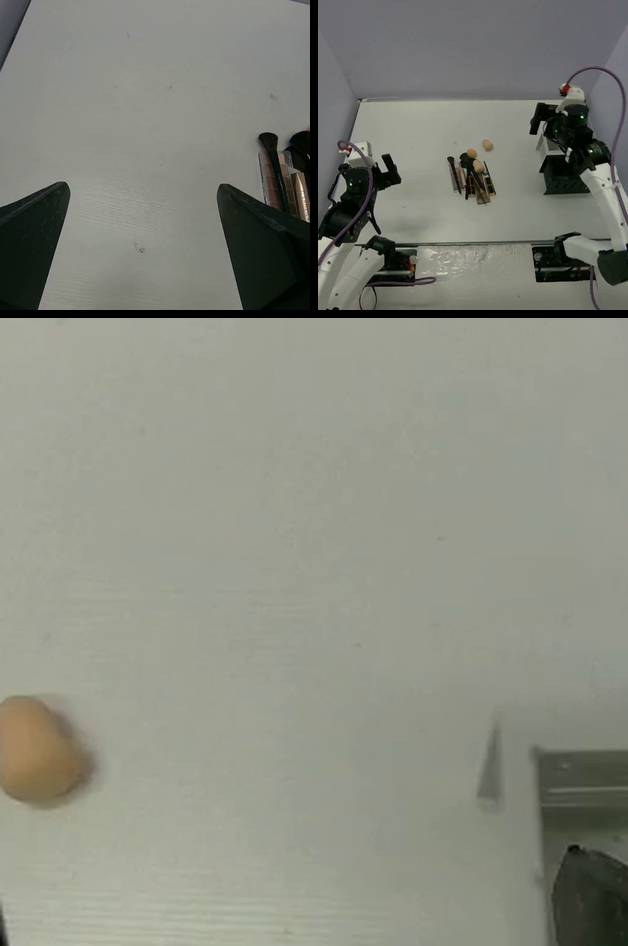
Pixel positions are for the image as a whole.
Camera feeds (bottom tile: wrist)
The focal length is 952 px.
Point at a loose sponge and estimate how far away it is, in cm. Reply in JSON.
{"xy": [34, 750], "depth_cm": 44.7}
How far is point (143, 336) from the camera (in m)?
0.551
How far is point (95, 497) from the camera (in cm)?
52.2
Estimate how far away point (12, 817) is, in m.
0.470
